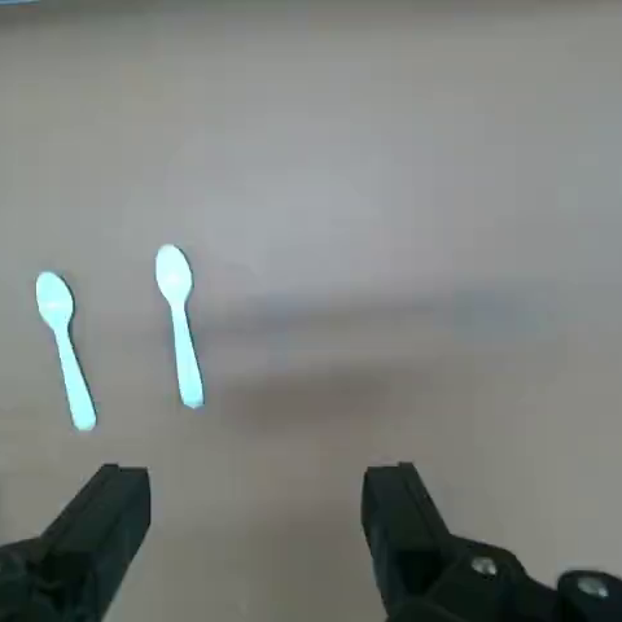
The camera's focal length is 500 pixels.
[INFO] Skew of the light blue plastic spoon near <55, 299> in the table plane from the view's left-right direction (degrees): 80
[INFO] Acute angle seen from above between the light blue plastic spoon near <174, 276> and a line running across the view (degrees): 81
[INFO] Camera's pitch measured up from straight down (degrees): 6
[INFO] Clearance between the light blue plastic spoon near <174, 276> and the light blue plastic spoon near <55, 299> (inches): 3
